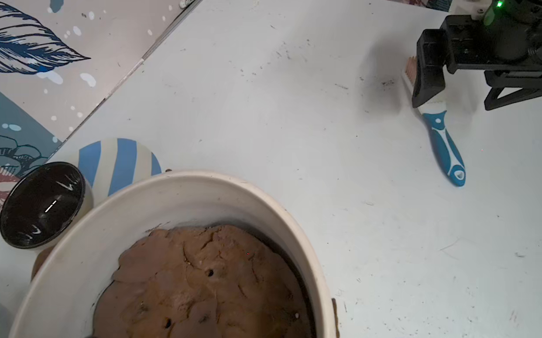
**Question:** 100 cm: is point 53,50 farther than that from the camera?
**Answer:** no

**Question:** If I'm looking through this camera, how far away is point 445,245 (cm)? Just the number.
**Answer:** 34.5

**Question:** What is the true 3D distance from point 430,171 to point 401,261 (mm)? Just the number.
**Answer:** 122

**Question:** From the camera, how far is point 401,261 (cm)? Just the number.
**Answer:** 33.9

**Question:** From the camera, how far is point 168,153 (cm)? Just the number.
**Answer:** 44.7

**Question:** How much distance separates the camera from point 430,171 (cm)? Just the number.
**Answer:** 39.3

